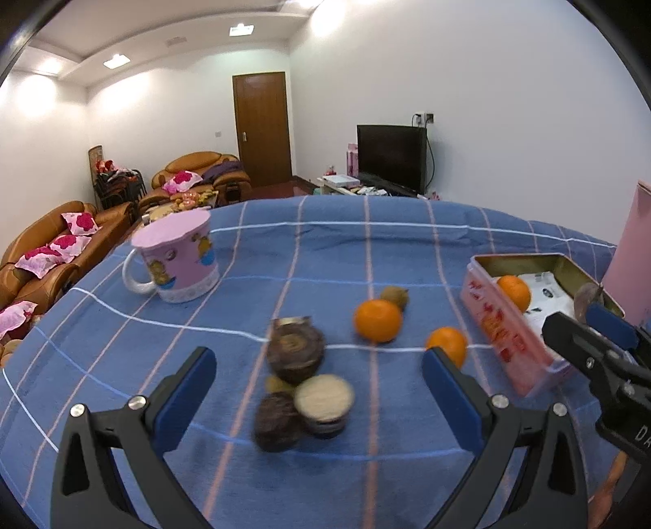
Prompt: Along the viewing direction, how far away is the small brown fruit near <394, 294>?
Response: 22.2 centimetres

Prompt: Along the viewing direction, how far away is the pink lidded mug near <178, 260>?
Response: 23.2 centimetres

Prompt: Along the viewing direction, how far away is the pink tin box near <505, 325>?
Response: 16.5 centimetres

